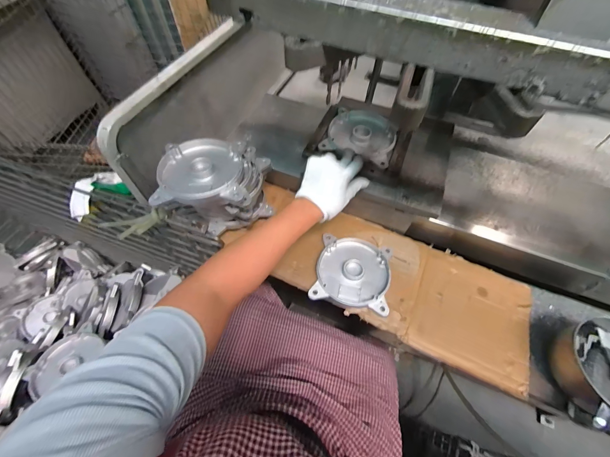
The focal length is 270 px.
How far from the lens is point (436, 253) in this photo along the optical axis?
1.865 ft

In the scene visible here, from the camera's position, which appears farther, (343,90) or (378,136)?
(343,90)

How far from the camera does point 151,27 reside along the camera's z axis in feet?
5.67

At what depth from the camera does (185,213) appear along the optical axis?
1.792 feet

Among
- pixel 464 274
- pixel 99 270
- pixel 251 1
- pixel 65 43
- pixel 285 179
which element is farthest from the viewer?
pixel 65 43

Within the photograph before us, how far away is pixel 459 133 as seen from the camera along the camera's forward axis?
2.861ft

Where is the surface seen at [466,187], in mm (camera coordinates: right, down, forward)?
(351, -88, 588)

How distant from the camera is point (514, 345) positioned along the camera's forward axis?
18.69 inches

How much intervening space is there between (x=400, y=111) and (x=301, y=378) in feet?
1.72

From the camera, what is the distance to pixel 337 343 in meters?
0.66

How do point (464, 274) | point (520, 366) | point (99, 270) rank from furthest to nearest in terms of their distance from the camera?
point (99, 270), point (464, 274), point (520, 366)

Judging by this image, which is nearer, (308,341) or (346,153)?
(346,153)

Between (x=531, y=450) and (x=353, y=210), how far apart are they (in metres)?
1.27

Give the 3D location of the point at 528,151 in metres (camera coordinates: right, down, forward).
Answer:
(0.674, -0.232, 0.818)

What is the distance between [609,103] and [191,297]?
465 millimetres

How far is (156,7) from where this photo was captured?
62.57 inches

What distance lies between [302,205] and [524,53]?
1.034ft

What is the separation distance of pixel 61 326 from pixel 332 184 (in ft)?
2.70

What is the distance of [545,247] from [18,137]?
79.91 inches

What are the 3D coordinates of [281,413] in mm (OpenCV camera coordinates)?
(-36, 292, 429)

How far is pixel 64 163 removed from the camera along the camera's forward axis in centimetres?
137.5

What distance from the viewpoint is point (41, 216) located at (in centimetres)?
107.6

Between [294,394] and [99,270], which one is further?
[99,270]
